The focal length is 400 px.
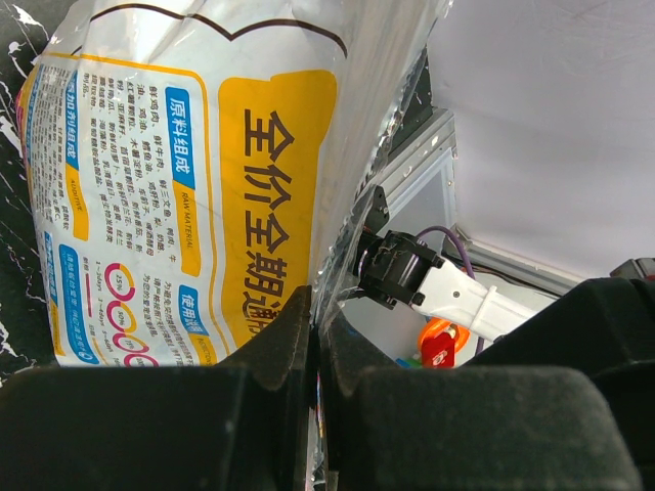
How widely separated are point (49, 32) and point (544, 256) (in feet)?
2.439

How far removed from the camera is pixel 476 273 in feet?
2.643

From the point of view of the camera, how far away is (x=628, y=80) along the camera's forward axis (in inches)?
16.92

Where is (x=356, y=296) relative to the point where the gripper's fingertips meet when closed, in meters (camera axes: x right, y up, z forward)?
(0.048, -0.042, 0.361)

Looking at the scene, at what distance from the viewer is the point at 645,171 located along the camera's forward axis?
0.485 meters

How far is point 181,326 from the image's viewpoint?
0.202 metres

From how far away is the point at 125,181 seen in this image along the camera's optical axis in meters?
0.185

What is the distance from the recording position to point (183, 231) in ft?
0.602

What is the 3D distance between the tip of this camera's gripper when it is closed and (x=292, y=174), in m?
0.049

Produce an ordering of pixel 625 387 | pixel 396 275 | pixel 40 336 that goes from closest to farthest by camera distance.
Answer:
pixel 625 387 → pixel 40 336 → pixel 396 275

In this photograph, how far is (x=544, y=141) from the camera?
1.803ft

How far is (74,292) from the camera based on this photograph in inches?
8.71

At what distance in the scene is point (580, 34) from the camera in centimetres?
43.0

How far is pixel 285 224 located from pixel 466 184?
626 mm

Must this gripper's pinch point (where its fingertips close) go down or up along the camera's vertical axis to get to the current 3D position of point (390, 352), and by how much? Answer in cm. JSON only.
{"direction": "down", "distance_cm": 18.8}

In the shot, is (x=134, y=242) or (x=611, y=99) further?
(x=611, y=99)

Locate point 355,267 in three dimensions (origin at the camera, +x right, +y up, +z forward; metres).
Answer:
(0.044, -0.023, 0.493)

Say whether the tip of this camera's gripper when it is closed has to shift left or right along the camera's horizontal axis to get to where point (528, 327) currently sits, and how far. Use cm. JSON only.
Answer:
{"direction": "right", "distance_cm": 6.1}

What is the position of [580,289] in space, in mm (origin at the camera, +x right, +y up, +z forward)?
(65, -10, 100)

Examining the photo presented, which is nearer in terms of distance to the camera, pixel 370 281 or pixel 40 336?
pixel 40 336

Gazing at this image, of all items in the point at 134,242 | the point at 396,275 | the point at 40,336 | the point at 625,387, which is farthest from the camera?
the point at 396,275

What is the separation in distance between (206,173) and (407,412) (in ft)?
0.511

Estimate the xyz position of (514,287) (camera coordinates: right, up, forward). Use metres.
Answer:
(0.366, -0.074, 0.751)

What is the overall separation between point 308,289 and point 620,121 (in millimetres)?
511

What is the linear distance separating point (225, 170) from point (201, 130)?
1.9 cm

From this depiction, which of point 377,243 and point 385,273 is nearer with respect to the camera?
point 385,273

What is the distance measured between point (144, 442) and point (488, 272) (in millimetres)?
838
